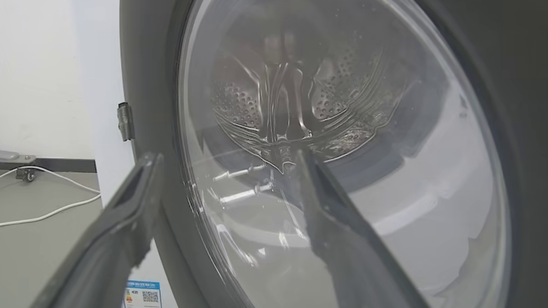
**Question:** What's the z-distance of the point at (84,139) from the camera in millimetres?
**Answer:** ~1066 millimetres

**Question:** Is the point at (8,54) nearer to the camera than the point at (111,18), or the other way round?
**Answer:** The point at (111,18)

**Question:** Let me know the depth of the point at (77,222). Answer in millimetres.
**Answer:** ~903 millimetres

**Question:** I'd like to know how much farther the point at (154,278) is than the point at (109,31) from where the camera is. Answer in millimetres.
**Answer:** ~183 millimetres

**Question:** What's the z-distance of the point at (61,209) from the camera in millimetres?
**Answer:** ~946 millimetres

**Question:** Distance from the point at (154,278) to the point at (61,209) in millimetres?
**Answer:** ~577 millimetres

